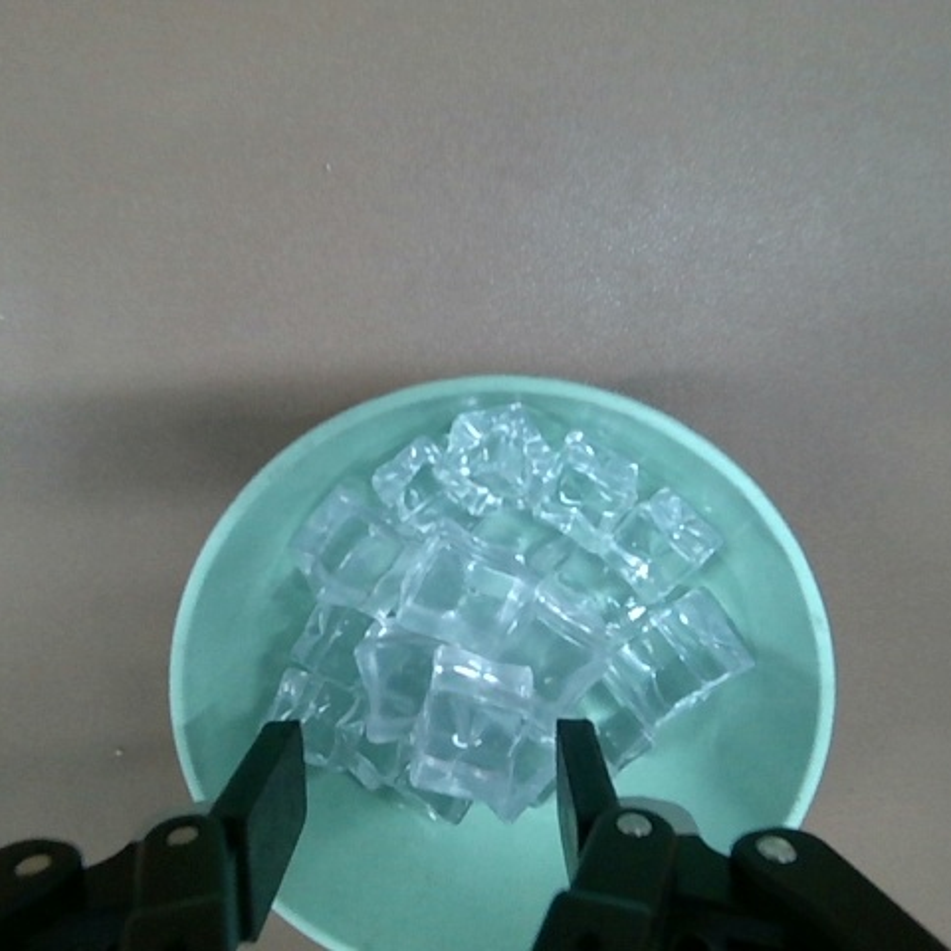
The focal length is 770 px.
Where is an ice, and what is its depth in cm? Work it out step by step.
Position in the image: (660, 543)
Edges: (625, 578), (694, 509)
Size in the image = √((694 - 625)² + (578 - 509)²) = 98 px
Physical size ≈ 2.2 cm
Depth = focal length × physical size / size in the image = 770 × 2.2 / 98 = 17.3 cm
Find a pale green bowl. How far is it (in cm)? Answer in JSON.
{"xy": [391, 880], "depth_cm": 18.0}
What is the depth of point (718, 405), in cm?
19.6
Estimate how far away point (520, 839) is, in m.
0.187
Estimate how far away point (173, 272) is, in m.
0.194
